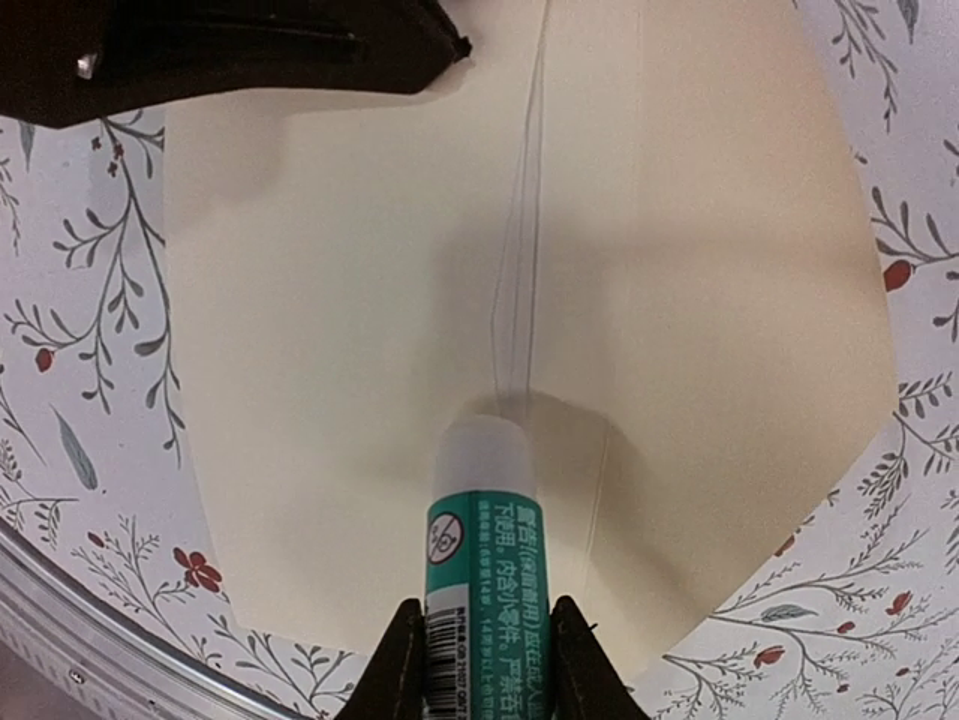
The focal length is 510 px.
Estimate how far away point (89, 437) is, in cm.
13.0
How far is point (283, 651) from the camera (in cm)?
15.0
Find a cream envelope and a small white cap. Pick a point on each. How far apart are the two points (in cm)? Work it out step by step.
Cream envelope: pixel (711, 381), depth ≈ 10.0 cm
Small white cap: pixel (484, 449), depth ≈ 9.3 cm
Offset in the image plane ≈ 4.9 cm
Depth offset = 10.0 - 9.3 = 0.7 cm
Distance = √(offset in the image plane² + depth offset²) = √(4.9² + 0.7²) = 4.9 cm
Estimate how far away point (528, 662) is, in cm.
7.0
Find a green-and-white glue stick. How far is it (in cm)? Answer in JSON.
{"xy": [487, 600], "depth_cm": 7.7}
